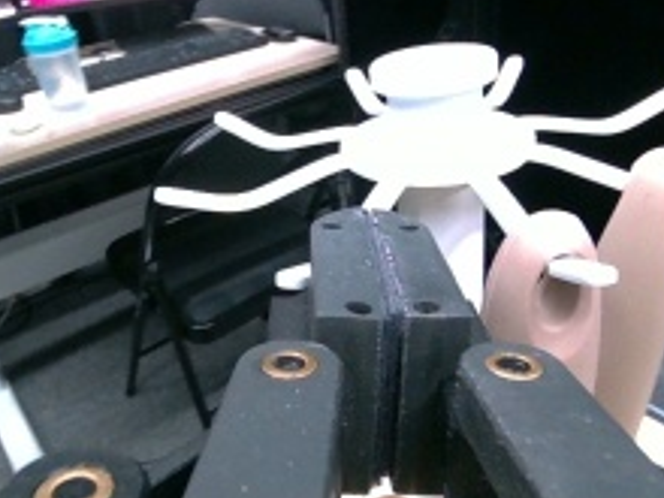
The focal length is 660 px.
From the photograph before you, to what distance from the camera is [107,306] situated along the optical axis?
192.7 centimetres

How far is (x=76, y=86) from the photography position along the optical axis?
119.0cm

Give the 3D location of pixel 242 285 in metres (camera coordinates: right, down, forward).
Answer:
(-0.167, 0.068, 1.216)

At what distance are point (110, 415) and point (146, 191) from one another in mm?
580

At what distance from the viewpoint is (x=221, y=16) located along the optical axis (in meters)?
1.666

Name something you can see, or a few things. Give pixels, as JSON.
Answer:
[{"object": "crown", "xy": [442, 131]}]

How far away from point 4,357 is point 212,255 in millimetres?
848

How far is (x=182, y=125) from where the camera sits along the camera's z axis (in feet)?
3.462

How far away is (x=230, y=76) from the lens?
1.280 meters

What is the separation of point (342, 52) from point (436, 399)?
126.4 cm

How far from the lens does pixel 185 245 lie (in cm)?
132.8

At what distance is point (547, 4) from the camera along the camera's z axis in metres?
1.288

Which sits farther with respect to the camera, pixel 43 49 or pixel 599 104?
pixel 599 104

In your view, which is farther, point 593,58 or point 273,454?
point 593,58

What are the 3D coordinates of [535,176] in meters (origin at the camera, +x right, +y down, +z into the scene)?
(0.461, -0.164, 1.499)

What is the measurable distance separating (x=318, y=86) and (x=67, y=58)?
1.484ft

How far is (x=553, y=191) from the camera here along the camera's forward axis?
1476 mm

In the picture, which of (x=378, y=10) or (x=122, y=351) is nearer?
(x=378, y=10)
